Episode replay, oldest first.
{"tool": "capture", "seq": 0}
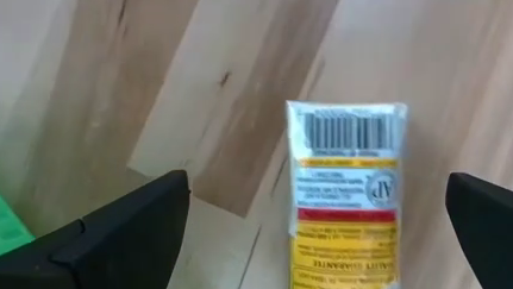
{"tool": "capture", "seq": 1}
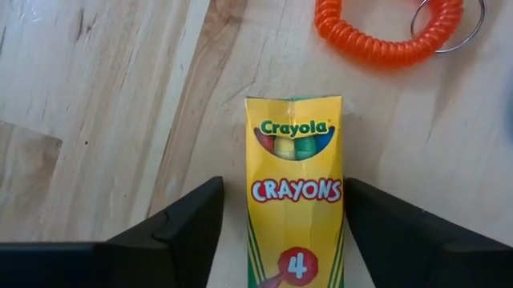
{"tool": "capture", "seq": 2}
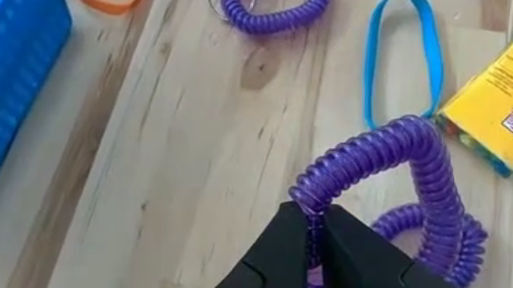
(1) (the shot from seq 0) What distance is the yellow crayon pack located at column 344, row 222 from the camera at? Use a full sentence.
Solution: In camera coordinates, the yellow crayon pack located at column 344, row 222 has a depth of 113mm.
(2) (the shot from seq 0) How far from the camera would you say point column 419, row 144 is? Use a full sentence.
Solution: From where the picture was taken, point column 419, row 144 is about 127mm away.
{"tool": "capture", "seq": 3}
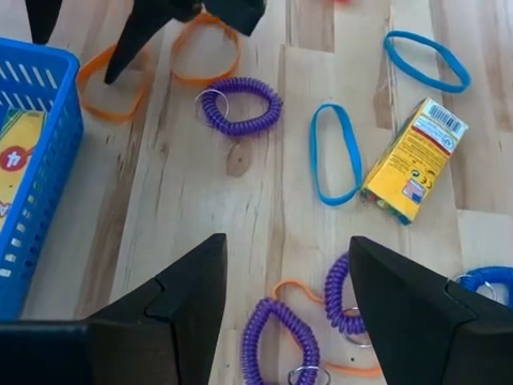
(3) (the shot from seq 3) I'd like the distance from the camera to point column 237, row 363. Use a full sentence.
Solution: The distance from the camera to point column 237, row 363 is 192mm.
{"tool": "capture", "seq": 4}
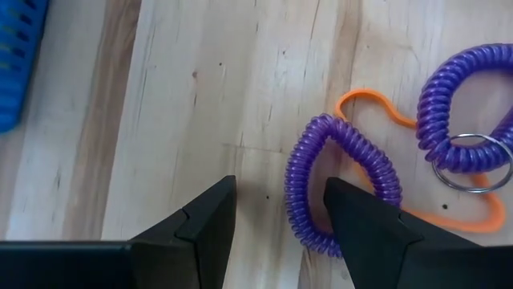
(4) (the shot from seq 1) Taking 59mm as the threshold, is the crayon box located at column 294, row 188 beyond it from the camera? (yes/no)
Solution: Yes
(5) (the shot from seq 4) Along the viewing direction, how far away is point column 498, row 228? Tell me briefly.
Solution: Point column 498, row 228 sits 93mm from the camera.
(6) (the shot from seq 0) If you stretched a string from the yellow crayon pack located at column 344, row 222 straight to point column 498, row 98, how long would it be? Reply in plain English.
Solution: Straight-line distance, the yellow crayon pack located at column 344, row 222 to point column 498, row 98: 69mm.
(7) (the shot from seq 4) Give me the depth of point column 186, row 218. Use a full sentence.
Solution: The range from the camera to point column 186, row 218 is 70mm.
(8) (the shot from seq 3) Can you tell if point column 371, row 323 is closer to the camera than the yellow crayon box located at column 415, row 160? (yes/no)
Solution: Yes
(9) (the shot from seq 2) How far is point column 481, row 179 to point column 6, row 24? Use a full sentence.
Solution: Between point column 481, row 179 and point column 6, row 24, the distance is 206mm.
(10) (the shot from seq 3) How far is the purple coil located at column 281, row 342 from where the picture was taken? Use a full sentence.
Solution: Relative to the camera, the purple coil located at column 281, row 342 sits at a depth of 198mm.
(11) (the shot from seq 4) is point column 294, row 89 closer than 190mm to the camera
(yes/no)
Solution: Yes
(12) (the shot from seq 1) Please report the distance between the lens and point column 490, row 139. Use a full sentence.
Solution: From where the picture was taken, point column 490, row 139 is about 98mm away.
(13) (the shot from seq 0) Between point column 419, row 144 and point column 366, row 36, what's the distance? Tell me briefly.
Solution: Straight-line distance, point column 419, row 144 to point column 366, row 36: 41mm.
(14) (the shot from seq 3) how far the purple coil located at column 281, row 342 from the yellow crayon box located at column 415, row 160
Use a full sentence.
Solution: Measured in 3D, the distance from the purple coil located at column 281, row 342 to the yellow crayon box located at column 415, row 160 is 147mm.
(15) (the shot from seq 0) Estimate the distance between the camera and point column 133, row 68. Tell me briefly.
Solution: The scene depth at point column 133, row 68 is 132mm.
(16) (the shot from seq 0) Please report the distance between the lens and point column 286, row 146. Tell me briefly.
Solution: The camera is separated from point column 286, row 146 by 130mm.
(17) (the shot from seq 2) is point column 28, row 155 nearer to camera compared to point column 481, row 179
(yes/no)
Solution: No
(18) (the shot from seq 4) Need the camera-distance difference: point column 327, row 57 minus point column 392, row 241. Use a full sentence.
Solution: Point column 327, row 57 sits deeper in the scene than point column 392, row 241, by 42mm.
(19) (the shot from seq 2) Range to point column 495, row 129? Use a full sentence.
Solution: The image puts point column 495, row 129 at a depth of 180mm.
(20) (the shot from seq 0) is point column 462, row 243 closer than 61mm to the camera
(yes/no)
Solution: No
